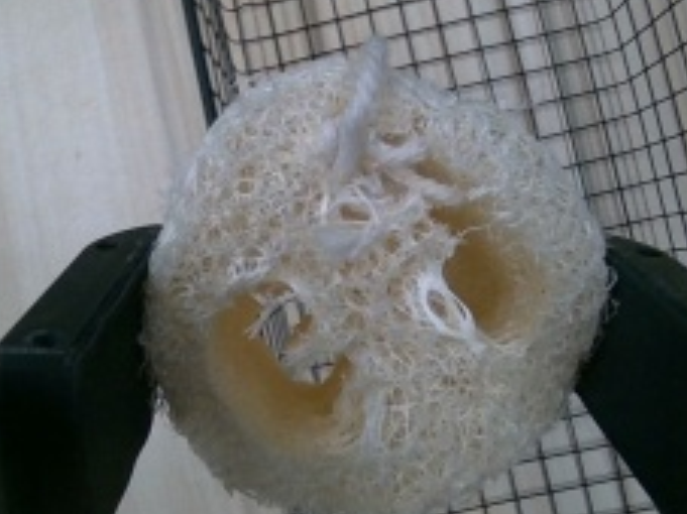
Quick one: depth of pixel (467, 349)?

Looks like 0.072 m.

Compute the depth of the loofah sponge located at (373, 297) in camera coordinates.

Its depth is about 0.071 m.

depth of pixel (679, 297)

It's roughly 0.078 m from the lens.

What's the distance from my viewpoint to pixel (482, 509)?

Close to 0.258 m.

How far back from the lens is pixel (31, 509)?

0.070 m, roughly.

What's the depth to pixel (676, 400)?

Close to 0.076 m.

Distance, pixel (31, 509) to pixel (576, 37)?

I get 0.249 m.

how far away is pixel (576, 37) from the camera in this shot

Approximately 0.255 m.

